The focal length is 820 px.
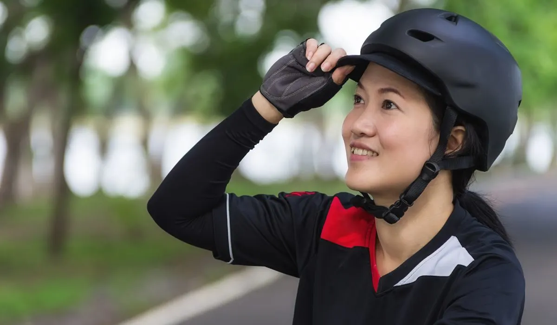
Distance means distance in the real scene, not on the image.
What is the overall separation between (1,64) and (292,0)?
240 inches

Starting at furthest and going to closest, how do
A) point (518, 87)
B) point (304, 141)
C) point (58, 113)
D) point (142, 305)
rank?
point (304, 141) > point (58, 113) > point (142, 305) > point (518, 87)

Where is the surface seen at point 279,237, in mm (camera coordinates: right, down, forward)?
(4, 275, 3014)

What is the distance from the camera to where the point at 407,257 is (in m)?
2.75

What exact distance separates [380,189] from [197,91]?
33188 mm

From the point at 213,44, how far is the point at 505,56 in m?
17.4

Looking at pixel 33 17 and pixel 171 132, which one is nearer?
pixel 33 17

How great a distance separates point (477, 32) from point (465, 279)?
2.88ft

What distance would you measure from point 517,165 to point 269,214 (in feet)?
137

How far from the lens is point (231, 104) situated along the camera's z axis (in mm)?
17609

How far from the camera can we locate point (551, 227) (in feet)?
53.2

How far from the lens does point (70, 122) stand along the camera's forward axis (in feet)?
38.8

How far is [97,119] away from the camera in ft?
97.2

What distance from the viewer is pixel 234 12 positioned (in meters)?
19.8

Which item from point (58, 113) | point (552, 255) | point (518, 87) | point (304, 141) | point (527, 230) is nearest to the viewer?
point (518, 87)

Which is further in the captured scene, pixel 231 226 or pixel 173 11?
pixel 173 11

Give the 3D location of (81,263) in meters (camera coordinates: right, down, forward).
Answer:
(-2.88, 1.47, 11.95)

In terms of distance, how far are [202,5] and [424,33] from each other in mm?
10553

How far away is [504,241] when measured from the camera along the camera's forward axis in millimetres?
2682

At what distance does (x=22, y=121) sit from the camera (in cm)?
1777

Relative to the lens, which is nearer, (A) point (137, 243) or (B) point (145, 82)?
(A) point (137, 243)

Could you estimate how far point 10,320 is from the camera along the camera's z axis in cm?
833

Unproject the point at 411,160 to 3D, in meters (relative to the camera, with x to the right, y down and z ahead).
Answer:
(0.44, -0.01, 2.71)
